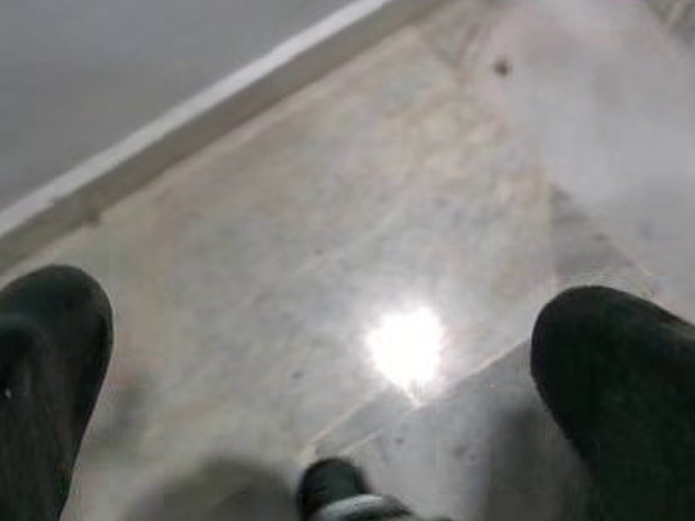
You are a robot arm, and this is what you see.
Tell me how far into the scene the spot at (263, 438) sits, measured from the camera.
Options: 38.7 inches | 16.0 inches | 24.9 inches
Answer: 24.9 inches
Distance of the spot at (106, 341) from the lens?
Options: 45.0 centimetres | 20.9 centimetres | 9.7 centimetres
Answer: 9.7 centimetres
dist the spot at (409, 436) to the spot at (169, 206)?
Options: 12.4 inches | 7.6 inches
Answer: 12.4 inches
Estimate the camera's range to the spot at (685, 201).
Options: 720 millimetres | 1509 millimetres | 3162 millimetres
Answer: 720 millimetres
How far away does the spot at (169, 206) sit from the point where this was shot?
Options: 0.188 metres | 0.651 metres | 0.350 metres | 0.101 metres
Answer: 0.651 metres
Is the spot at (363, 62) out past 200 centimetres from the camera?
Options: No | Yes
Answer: No
